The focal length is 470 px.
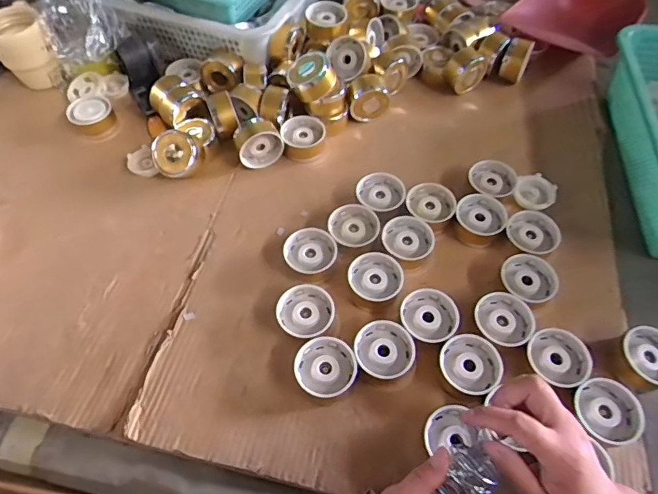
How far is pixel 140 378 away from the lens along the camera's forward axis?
53.8cm

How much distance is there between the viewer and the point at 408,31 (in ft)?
2.484

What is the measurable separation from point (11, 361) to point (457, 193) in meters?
0.591

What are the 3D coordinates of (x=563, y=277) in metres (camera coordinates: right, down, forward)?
(0.274, 0.035, 0.549)

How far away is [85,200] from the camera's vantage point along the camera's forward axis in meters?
0.669

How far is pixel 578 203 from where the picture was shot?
2.010ft

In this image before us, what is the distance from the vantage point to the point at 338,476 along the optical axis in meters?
0.478

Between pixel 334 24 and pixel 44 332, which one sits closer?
pixel 44 332

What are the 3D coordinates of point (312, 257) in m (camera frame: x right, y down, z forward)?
(-0.021, 0.013, 0.592)

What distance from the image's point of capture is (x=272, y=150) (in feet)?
2.279

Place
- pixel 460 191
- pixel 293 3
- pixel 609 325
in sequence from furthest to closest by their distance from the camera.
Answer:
pixel 293 3
pixel 460 191
pixel 609 325

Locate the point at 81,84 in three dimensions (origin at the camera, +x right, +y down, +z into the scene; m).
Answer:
(-0.411, -0.270, 0.783)

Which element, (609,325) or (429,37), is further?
(429,37)

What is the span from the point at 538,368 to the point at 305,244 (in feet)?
0.996

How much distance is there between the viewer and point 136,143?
2.402 ft

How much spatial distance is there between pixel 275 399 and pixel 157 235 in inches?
10.91

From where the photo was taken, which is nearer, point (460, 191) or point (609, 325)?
point (609, 325)

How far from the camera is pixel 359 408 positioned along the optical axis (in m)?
0.516

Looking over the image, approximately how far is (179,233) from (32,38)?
41.8cm

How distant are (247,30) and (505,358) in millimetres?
578

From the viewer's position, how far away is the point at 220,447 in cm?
49.4

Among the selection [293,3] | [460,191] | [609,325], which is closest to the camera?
[609,325]

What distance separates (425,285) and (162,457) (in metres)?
0.356
